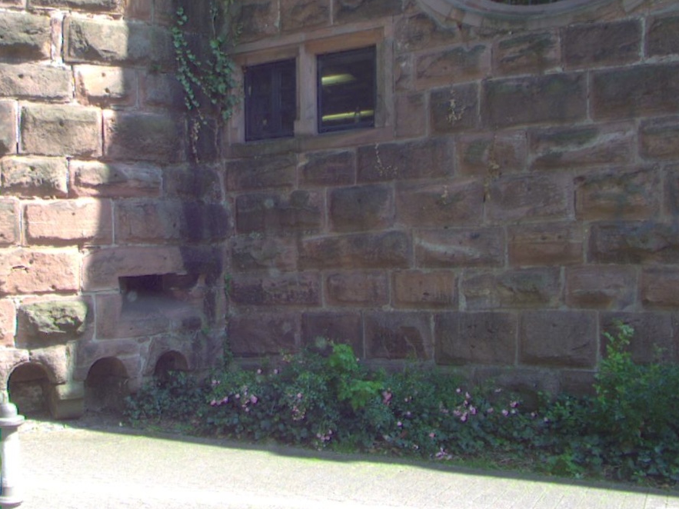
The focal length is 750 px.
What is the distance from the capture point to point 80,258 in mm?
6801

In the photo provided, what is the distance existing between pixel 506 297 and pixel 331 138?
224 centimetres

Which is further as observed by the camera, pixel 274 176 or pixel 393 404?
pixel 274 176

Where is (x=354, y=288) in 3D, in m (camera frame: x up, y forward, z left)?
(-0.32, 7.52, -0.13)

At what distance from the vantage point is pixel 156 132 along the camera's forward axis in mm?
7253

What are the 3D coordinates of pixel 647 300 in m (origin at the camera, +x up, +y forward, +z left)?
(-0.37, 6.65, -2.45)

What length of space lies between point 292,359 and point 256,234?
5.86 ft

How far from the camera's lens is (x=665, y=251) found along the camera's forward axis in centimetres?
660

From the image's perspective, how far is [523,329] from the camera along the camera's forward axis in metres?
6.98

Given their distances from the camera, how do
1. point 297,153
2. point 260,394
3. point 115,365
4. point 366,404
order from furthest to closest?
point 297,153 > point 115,365 > point 260,394 > point 366,404

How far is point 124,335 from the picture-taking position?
7.03m

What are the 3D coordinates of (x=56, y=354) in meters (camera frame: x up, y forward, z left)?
(-0.88, 6.62, 2.60)

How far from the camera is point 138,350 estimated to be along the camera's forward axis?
23.4 ft

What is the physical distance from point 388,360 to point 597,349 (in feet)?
5.89

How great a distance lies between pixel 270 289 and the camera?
7.85 m

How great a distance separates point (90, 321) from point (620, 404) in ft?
14.6

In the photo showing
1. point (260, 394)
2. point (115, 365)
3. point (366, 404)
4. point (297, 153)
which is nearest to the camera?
point (366, 404)

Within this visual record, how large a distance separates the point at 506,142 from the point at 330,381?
257 centimetres

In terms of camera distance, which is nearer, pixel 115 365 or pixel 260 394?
pixel 260 394

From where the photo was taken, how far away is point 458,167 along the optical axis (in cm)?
721

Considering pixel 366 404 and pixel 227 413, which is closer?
pixel 366 404

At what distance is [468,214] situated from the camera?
715 cm

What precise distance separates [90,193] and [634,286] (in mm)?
4782
